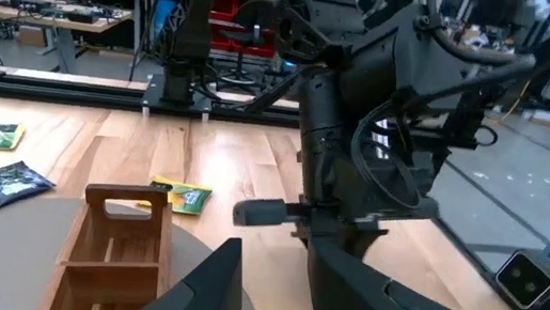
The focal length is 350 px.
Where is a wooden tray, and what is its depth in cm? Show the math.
Position in the image: (110, 276)
Edges: (61, 252), (170, 257)
Size in pixels = sqrt((170 - 61)**2 + (257 - 252)**2) = 109 px
True size ~ 7.7 cm
Depth = focal length * true size / size in pixels = 350 * 7.7 / 109 = 24.7 cm
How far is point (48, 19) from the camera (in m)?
1.60
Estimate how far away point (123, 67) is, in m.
3.34
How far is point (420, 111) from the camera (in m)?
0.25
